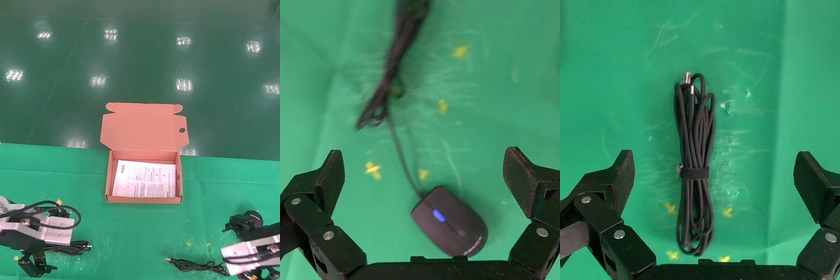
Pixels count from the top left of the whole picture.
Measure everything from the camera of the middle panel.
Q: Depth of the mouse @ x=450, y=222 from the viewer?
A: Estimated at 292 millimetres.
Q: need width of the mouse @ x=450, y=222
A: I'd say 59 millimetres.
